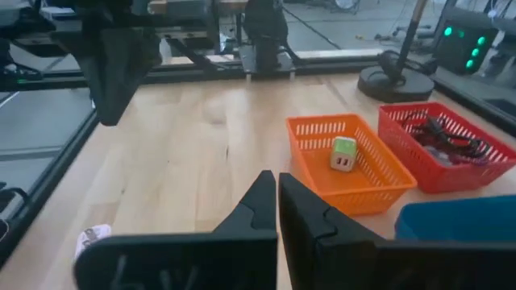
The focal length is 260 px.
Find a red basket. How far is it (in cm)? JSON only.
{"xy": [441, 178], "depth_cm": 31.0}
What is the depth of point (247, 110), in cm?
51.3
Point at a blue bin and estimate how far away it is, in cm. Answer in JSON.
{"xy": [476, 220], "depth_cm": 25.6}
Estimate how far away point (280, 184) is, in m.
0.09
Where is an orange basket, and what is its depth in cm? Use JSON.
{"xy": [363, 192], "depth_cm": 26.6}
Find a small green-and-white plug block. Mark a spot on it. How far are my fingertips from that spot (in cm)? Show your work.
Where the fingertips would meet: at (283, 188), depth ~ 10.9 cm
Small green-and-white plug block: at (344, 144), depth ~ 36.5 cm
Forward = object depth - fingertip depth = 36.5 - 10.9 = 25.6 cm
Right of the fingertips ~ 11.0 cm
Down from the fingertips ~ -1.8 cm
Straight-line distance = sqrt(forward**2 + right**2 + down**2) = sqrt(25.6**2 + 11.0**2 + (-1.8)**2) = 27.9 cm
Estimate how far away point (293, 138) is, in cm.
33.7
